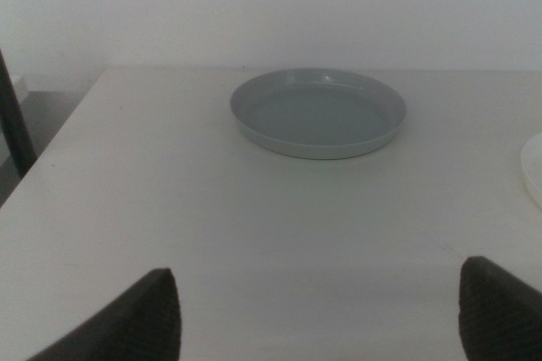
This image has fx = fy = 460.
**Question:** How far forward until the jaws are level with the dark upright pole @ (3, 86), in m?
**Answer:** That'd be 0.284 m.

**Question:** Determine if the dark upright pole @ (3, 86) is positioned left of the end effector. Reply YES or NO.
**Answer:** YES

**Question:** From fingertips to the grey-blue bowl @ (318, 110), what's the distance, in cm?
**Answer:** Looks like 42.3 cm.

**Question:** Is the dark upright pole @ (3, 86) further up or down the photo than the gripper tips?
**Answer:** The dark upright pole @ (3, 86) is further up in the photo.

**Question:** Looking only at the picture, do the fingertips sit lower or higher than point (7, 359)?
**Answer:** In the picture, the fingertips appear higher than point (7, 359).

